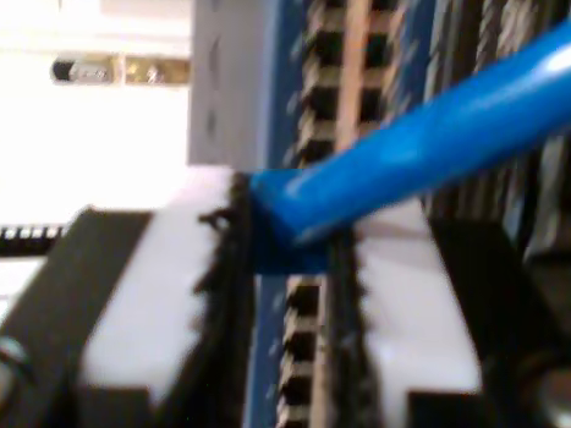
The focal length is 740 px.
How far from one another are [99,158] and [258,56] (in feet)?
7.912

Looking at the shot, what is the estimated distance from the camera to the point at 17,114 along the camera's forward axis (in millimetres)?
2476

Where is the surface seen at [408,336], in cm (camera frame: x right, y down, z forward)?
(1.1, 1.1, 6.7)

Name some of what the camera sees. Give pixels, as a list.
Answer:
- cable (484,103)

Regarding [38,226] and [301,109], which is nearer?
[301,109]

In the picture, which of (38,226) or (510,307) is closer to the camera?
(510,307)

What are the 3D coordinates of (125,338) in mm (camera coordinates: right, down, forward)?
(-14, 11, 68)

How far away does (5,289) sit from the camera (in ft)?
9.244

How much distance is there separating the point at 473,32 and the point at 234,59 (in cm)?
9.1

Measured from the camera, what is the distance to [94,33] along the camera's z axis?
2.477 meters

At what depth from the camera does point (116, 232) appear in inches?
3.33

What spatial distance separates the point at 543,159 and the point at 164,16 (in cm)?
244.8

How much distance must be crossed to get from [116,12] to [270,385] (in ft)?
7.984

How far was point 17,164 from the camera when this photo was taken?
2499mm

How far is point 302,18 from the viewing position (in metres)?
0.189

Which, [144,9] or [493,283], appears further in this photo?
[144,9]

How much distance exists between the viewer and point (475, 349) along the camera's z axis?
0.215 feet

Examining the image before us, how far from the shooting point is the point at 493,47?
0.191 m
